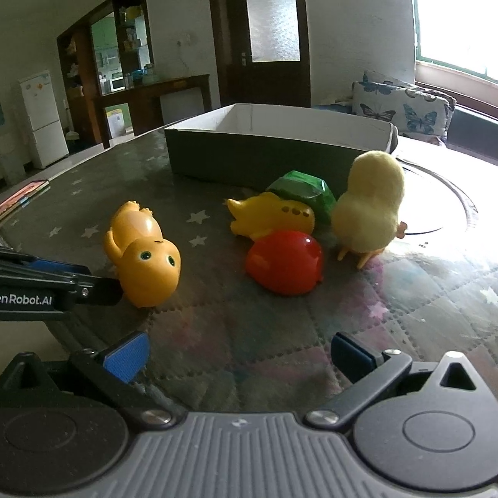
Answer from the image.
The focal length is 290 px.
Query: To touch the yellow toy at (266, 213) and then the orange toy at (146, 261), should the gripper travel to the right or left?
1. right
2. left
Result: 2
Query: Suppose the orange toy at (146, 261) stays put and the red ball is blown away from it. Would the red ball drift to the right in the photo?
1. yes
2. no
Result: 1
